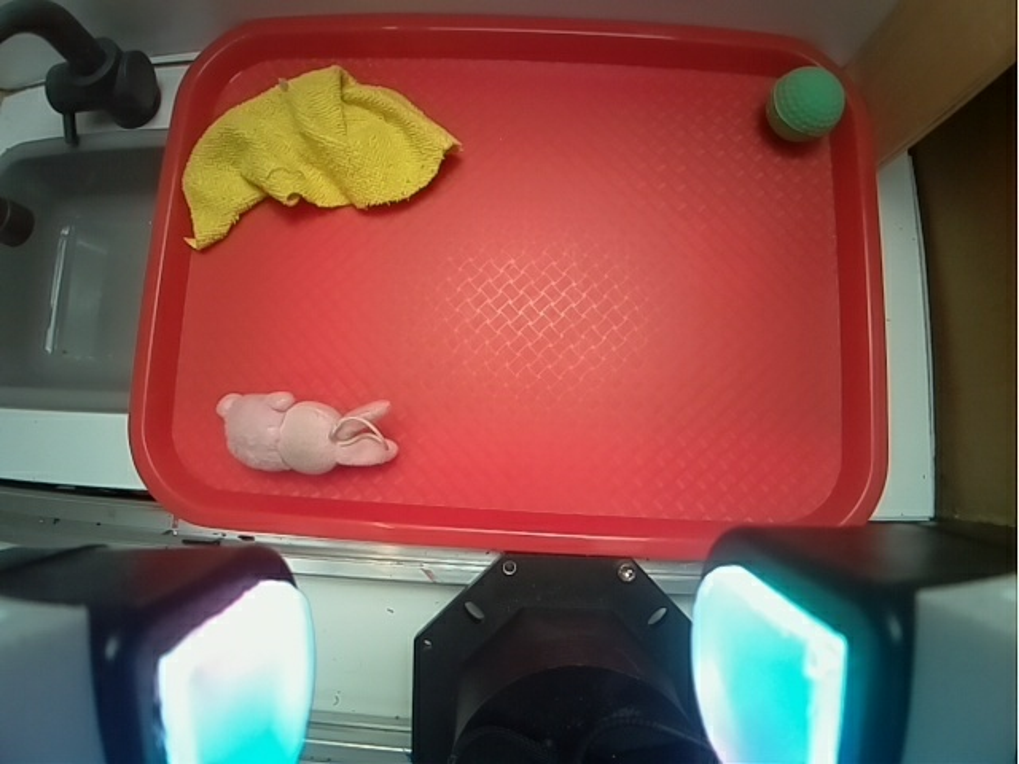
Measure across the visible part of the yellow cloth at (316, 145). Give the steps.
Physical size ≈ 14.7 cm
Edges: (184, 177), (429, 118)
Apparent size = √((429 − 184)² + (177 − 118)²) = 252 px
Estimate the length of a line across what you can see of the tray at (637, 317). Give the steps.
Physical size ≈ 41.1 cm
Edges: (149, 267), (881, 302)
Apparent size = √((881 − 149)² + (302 − 267)²) = 733 px
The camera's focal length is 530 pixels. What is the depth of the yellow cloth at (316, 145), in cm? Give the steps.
Distance from the camera = focal length × physical size ÷ apparent size = 530 × 14.7 ÷ 252 = 30.9 cm
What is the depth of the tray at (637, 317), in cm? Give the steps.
Distance from the camera = focal length × physical size ÷ apparent size = 530 × 41.1 ÷ 733 = 29.7 cm
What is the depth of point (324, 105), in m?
0.289
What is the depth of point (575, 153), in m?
0.302
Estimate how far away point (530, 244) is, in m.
0.299
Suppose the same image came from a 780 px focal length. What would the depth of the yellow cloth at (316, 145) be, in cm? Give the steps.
Distance from the camera = focal length × physical size ÷ apparent size = 780 × 14.7 ÷ 252 = 45.5 cm
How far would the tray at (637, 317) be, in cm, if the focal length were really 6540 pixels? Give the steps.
Distance from the camera = focal length × physical size ÷ apparent size = 6540 × 41.1 ÷ 733 = 366.7 cm
